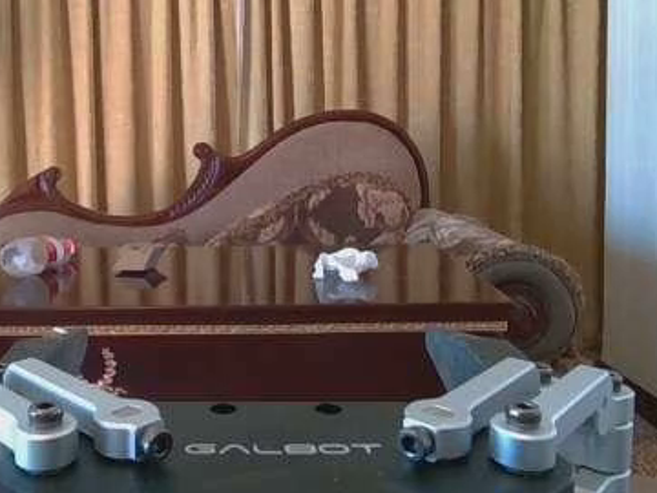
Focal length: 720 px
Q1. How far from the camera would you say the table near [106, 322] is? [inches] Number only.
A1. 39.1

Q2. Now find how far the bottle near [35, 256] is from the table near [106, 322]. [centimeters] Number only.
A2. 22.7

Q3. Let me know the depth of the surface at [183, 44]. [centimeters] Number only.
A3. 300.2

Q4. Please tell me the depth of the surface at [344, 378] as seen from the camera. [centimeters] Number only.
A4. 104.0

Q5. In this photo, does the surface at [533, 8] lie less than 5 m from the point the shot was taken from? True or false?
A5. True.

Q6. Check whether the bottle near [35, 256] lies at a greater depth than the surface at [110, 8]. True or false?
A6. False.

